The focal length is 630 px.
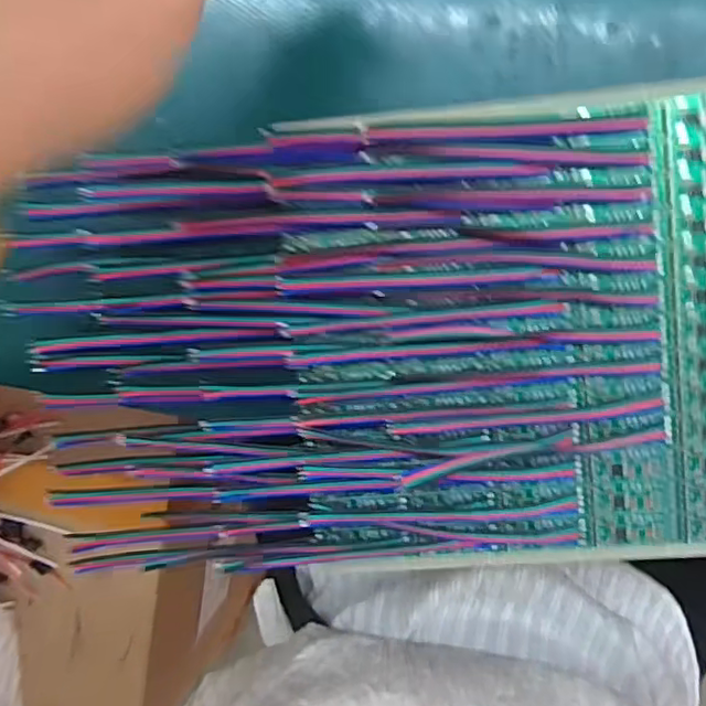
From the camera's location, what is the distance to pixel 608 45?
200mm

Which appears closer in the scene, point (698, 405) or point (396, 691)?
point (698, 405)

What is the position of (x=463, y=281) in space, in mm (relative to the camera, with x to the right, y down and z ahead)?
(42, -26, 222)

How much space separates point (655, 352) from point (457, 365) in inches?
2.79

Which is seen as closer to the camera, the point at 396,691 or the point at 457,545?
the point at 457,545

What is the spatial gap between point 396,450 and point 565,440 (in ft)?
0.20

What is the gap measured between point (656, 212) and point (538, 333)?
59 mm

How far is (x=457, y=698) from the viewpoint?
27.5cm

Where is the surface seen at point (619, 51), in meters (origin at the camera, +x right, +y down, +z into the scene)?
(0.092, -0.103, 0.199)

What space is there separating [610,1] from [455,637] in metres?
0.33

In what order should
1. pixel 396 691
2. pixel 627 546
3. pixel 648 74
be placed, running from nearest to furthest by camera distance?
pixel 648 74, pixel 627 546, pixel 396 691

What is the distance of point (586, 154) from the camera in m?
0.21

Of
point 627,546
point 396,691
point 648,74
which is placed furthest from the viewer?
point 396,691

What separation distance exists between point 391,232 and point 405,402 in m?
0.06

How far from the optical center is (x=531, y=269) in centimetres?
21.5

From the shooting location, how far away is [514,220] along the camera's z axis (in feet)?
0.70

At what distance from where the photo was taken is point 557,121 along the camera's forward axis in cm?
20.8

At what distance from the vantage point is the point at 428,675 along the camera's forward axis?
0.952 feet

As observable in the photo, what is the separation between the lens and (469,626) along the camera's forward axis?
0.36 meters

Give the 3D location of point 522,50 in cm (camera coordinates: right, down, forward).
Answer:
(6.1, -10.5, 20.9)

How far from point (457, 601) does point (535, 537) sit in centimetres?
16.0

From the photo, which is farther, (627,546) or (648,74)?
(627,546)

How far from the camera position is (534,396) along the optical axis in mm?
221
